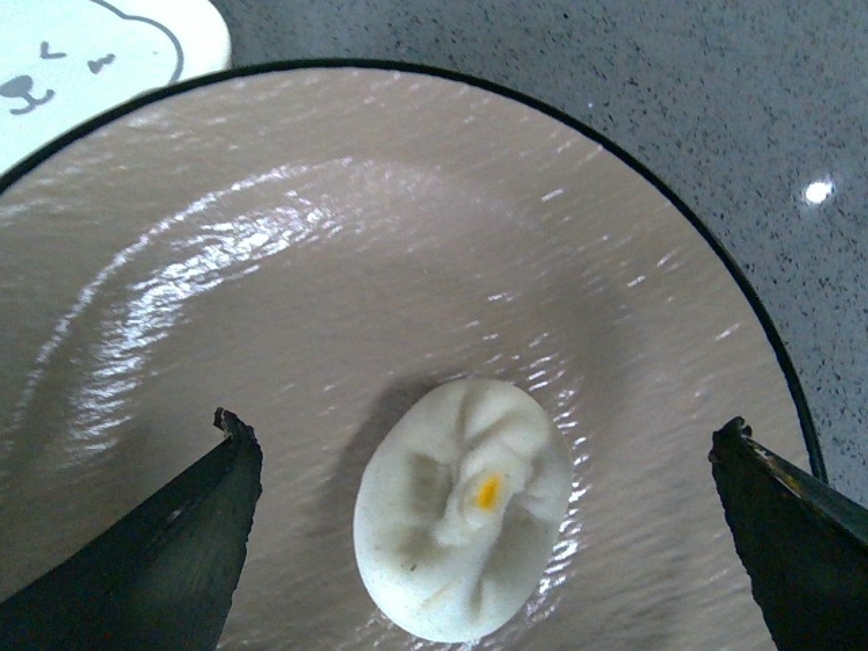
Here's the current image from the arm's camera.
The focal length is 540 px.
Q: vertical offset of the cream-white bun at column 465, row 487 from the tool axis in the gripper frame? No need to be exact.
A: Down 0.02 m.
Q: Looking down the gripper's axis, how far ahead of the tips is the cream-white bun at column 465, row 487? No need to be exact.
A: 0.01 m.
